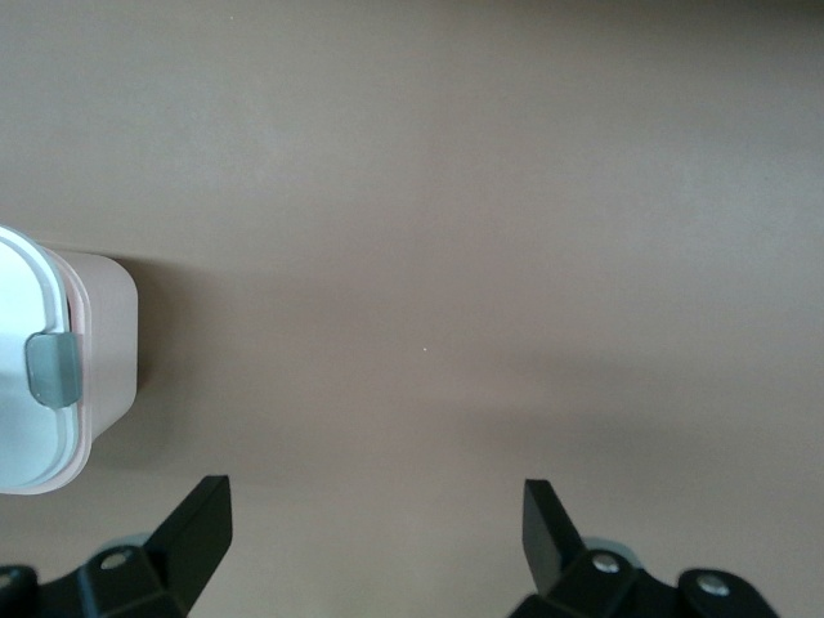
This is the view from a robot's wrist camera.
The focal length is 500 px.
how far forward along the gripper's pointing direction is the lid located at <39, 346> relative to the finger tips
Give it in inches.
10.3 in
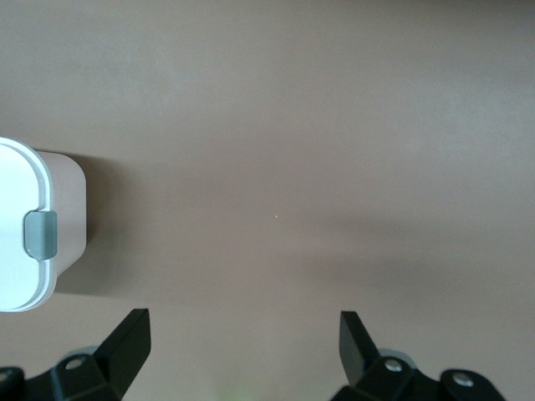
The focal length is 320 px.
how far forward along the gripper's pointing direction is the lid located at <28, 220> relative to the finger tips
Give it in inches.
10.1 in
